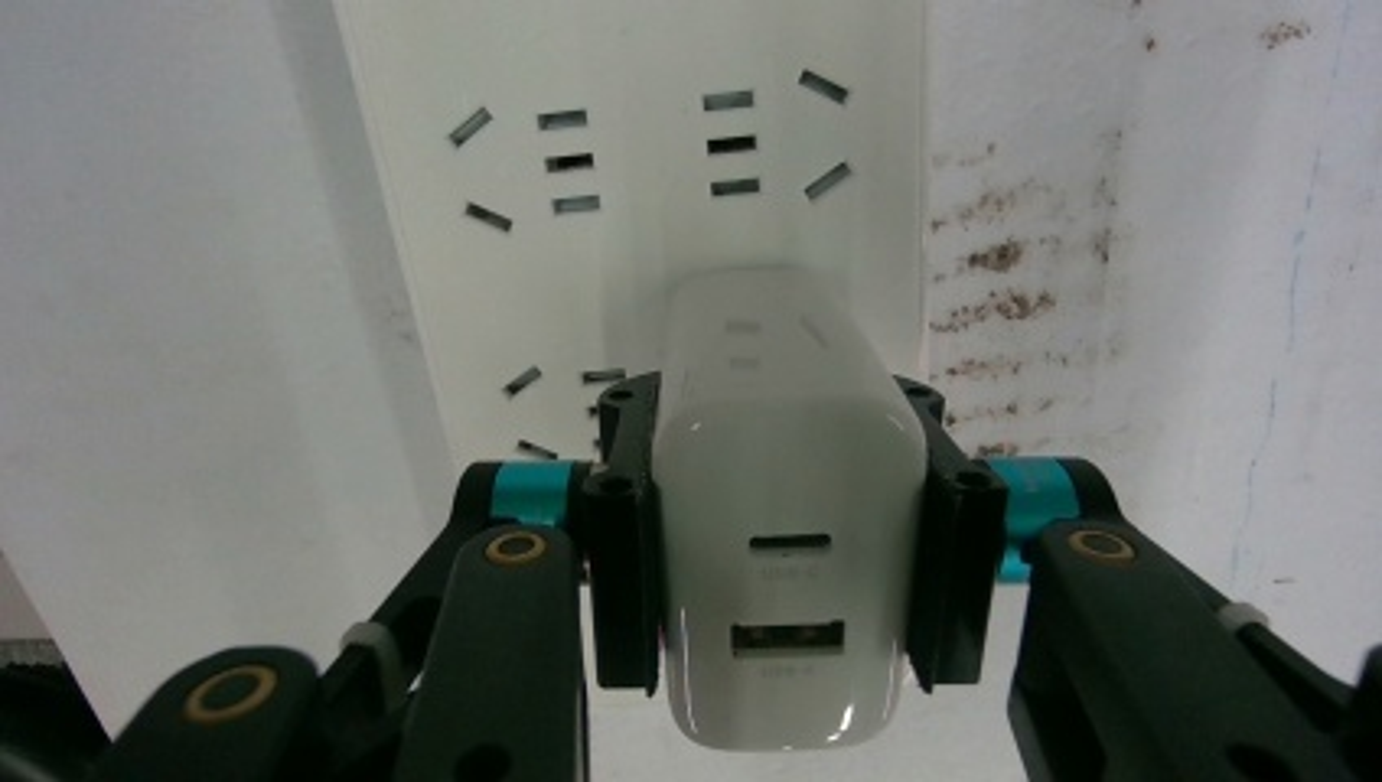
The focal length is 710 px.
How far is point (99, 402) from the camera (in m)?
0.159
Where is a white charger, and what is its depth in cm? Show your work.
Position in the image: (790, 441)
Edge pixels: (663, 508), (917, 508)
Apparent span = 917 - 663 = 254 px
Real span ≈ 2.8 cm
Distance = focal length × real span / apparent span = 710 × 2.8 / 254 = 7.8 cm
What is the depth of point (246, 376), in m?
0.156
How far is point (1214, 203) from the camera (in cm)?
13.8
